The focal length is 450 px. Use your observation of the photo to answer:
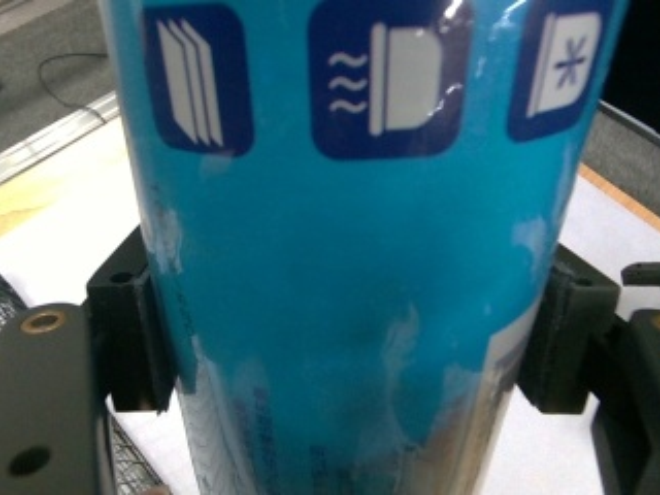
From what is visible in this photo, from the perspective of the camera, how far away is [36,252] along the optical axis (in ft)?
1.315

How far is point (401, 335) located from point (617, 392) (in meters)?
0.041

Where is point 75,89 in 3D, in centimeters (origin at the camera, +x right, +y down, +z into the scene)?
(-77.8, -48.2, 131.4)

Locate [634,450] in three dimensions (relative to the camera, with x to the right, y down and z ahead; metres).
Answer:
(0.045, 0.030, 0.069)

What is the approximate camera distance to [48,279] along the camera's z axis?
15.34 inches

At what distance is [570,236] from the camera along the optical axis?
1.348 feet

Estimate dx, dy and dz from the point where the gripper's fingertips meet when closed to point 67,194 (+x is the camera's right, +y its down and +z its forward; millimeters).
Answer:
(-260, -48, 321)

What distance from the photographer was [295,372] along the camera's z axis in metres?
0.064

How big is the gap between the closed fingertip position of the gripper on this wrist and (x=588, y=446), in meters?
0.326

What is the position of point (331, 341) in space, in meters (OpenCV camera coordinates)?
(0.000, 0.013, 0.061)

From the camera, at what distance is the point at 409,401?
2.66 inches

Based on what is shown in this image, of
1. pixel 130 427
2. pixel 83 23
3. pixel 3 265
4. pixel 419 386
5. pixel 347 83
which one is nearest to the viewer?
pixel 347 83

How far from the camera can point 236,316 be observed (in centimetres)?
6.1

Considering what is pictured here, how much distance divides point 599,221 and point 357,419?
432mm

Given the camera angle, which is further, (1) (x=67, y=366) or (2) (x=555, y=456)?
(2) (x=555, y=456)

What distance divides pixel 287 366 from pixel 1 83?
65.52 inches

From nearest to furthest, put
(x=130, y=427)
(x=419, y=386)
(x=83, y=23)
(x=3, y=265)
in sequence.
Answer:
(x=419, y=386) < (x=130, y=427) < (x=3, y=265) < (x=83, y=23)

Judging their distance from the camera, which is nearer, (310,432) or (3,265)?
(310,432)

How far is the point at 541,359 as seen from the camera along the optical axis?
0.085 metres

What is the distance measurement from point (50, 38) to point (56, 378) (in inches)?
69.08

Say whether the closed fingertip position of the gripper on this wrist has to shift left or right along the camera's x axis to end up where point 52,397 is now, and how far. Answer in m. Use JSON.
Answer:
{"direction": "left", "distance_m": 0.035}

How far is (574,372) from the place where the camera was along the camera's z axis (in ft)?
0.273

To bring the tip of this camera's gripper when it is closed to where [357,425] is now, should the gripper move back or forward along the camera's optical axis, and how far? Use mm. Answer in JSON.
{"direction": "back", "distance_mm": 40}

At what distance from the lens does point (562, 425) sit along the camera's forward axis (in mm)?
334

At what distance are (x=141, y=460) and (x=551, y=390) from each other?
0.951ft

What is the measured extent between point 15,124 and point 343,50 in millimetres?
1535

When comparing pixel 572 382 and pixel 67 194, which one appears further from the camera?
pixel 67 194
